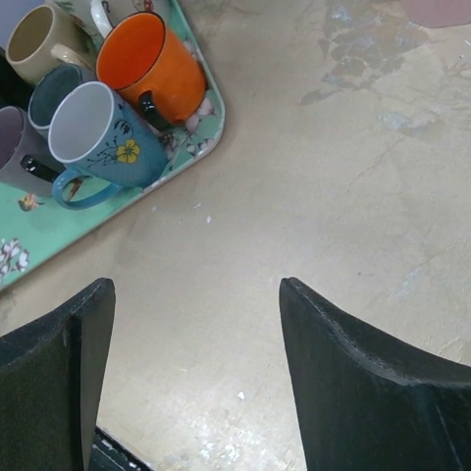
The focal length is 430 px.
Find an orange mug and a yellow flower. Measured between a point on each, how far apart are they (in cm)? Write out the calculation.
Orange mug: at (148, 68), depth ~ 42.2 cm
Yellow flower: at (128, 151), depth ~ 39.5 cm
Gap across the image ~ 9.0 cm
Depth gap = 42.2 - 39.5 = 2.7 cm
Total distance = sqrt(gap across the image**2 + depth gap**2) = sqrt(9.0**2 + 2.7**2) = 9.4 cm
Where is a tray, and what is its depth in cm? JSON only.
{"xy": [12, 228], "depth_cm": 57.6}
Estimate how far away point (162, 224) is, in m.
0.448
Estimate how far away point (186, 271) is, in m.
0.417
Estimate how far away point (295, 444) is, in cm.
32.3
